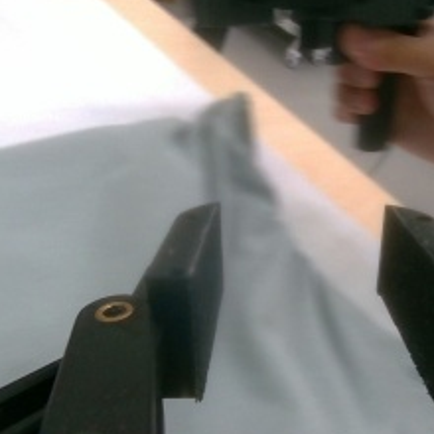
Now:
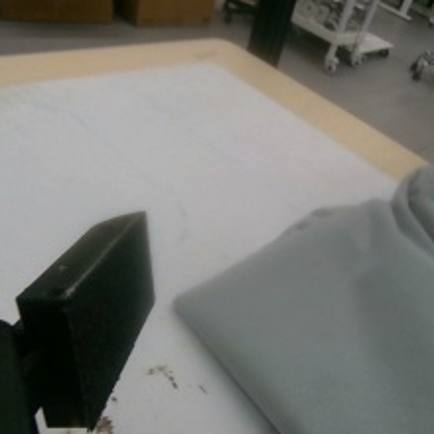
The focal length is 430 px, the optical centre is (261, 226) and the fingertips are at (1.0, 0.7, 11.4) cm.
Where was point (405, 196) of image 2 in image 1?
[202, 115]
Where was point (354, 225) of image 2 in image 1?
[133, 134]
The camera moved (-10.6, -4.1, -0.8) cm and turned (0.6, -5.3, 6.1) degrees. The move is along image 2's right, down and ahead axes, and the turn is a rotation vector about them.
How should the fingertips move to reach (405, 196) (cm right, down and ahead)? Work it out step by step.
Same point in image 1: (202, 115)
Lens distortion: small
With the camera's turn undone = (202, 115) rotated by (-0.6, 5.3, -6.1) degrees = (231, 126)
Shift in x = 231 - 405 = -174 px
Pixels from centre = 231 - 261 = -30 px
Depth = (focal length * move right - pixels from centre * move ahead) / shift = (430 * (-10.6) - (-30) * (-0.8)) / (-174) = (-4558 - 24) / (-174) = -4582 / (-174) = 26.3 cm
Right of the camera = (x - centre x) * depth / focal length = (405 - 261) * 26.3 / 430 = 8.8 cm
Down from the camera = (y - centre y) * depth / focal length = (196 - 226) * 26.3 / 430 = -1.8 cm
Offset = (right, down, depth) - fingertips = (8.8, -1.8, 26.3) - (1.0, 0.7, 11.4) = (7.8, -2.5, 14.9) cm
Between the fingers? no
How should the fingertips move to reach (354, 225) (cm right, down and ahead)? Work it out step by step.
Same point in image 1: (133, 134)
Lens distortion: small
With the camera's turn undone = (133, 134) rotated by (-0.6, 5.3, -6.1) degrees = (167, 152)
Shift in x = 167 - 354 = -187 px
Pixels from centre = 167 - 261 = -94 px
Depth = (focal length * move right - pixels from centre * move ahead) / shift = (430 * (-10.6) - (-94) * (-0.8)) / (-187) = (-4558 - 75.2) / (-187) = -4633.2 / (-187) = 24.8 cm
Right of the camera = (x - centre x) * depth / focal length = (354 - 261) * 24.8 / 430 = 5.4 cm
Down from the camera = (y - centre y) * depth / focal length = (225 - 226) * 24.8 / 430 = -0.1 cm
Offset = (right, down, depth) - fingertips = (5.4, -0.1, 24.8) - (1.0, 0.7, 11.4) = (4.4, -0.8, 13.4) cm
Between the fingers? no
